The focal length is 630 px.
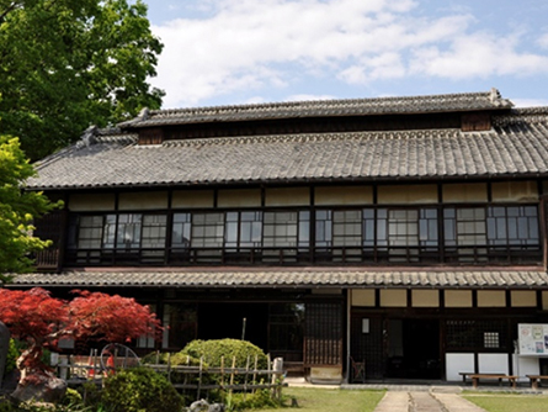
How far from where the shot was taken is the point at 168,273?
20.2 metres

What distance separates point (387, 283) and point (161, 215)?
8058 mm

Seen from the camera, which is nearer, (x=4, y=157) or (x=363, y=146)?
(x=4, y=157)

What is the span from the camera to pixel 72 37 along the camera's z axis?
2988 cm

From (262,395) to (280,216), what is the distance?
8.64 metres

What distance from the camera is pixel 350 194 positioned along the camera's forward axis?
1985 centimetres

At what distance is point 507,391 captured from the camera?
1645cm

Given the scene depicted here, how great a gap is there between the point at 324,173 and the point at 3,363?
1378 cm

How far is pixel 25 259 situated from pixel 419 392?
10.5 metres

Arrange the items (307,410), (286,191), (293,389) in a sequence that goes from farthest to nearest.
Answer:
1. (286,191)
2. (293,389)
3. (307,410)

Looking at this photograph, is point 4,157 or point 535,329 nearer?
point 4,157

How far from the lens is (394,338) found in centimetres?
2091

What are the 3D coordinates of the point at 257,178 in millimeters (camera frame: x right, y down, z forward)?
(-506, -869, 19707)

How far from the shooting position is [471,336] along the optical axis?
18.5 meters

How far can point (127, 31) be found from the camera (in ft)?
103

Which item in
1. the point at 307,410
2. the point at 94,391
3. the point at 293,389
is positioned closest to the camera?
the point at 94,391

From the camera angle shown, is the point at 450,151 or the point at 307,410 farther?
the point at 450,151

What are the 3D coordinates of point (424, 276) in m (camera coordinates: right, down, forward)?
(4.32, 2.04, 18.04)

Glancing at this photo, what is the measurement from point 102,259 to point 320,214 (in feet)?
24.7

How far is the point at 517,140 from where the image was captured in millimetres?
20840

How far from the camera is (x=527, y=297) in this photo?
1818 centimetres

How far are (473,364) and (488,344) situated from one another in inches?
29.3

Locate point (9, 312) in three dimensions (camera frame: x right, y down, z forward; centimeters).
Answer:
(-386, 155, 900)
